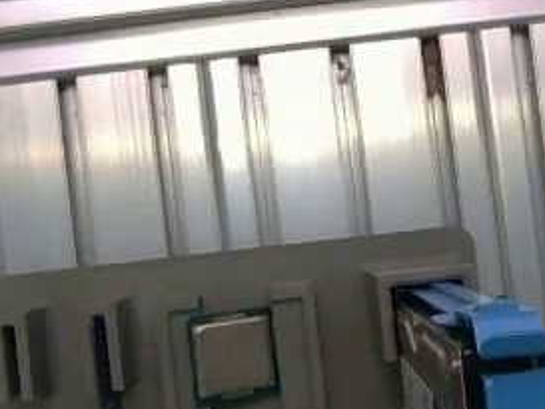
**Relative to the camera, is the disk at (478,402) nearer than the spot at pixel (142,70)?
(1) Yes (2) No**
1

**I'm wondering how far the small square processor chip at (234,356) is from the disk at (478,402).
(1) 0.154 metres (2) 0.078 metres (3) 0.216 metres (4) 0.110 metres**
1

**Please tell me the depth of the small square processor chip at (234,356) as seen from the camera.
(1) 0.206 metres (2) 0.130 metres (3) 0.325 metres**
3

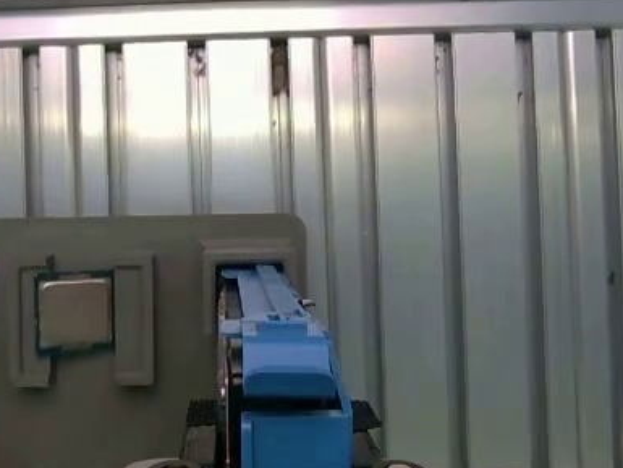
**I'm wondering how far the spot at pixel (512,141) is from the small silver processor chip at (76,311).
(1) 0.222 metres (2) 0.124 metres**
1

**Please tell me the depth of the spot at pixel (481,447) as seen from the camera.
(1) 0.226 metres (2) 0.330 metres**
2

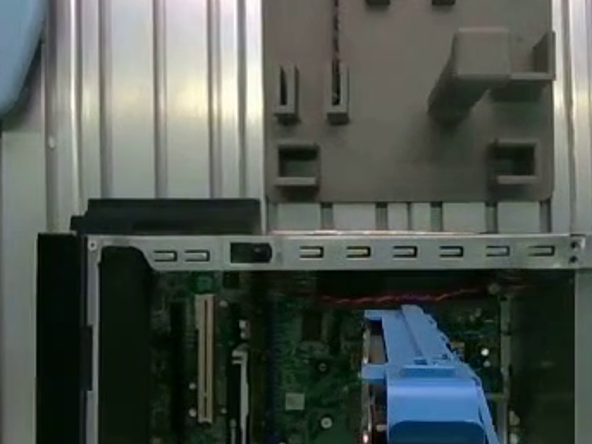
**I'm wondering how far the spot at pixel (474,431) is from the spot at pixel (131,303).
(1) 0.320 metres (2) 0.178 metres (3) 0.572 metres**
1

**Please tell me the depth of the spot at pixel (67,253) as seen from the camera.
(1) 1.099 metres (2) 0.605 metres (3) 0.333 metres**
3

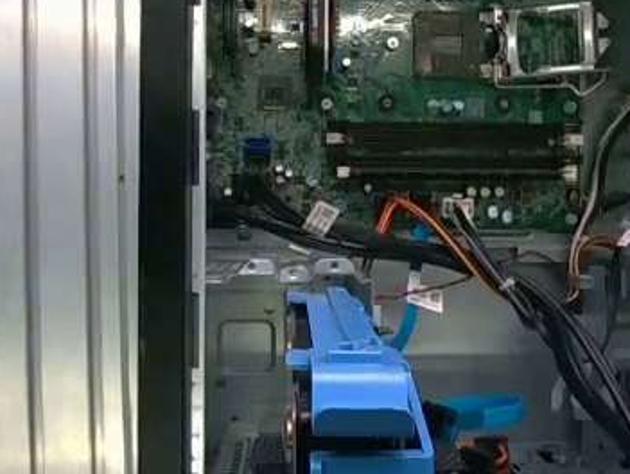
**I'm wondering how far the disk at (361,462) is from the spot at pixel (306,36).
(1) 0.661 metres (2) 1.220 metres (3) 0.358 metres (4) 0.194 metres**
3

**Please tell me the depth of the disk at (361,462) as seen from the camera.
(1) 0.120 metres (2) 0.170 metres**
1

